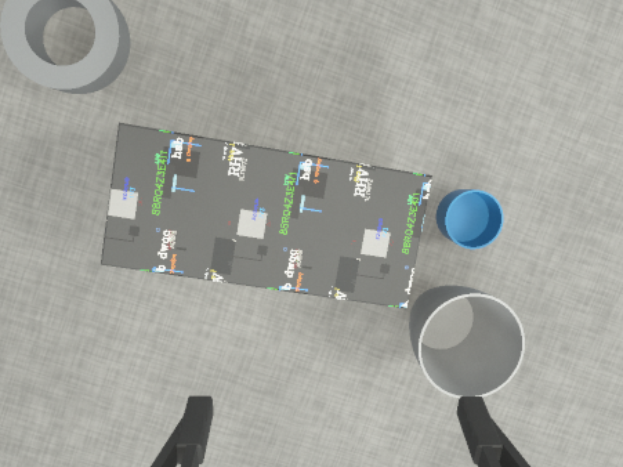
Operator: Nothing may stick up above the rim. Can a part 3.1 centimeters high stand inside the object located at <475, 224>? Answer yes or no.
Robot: No
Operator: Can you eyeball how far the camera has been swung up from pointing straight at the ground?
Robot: 10 deg
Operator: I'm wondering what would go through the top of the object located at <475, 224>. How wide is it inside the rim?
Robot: 2.9 centimeters
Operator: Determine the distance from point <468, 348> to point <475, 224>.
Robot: 6.8 centimeters
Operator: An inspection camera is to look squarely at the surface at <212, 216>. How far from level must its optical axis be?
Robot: 90 deg
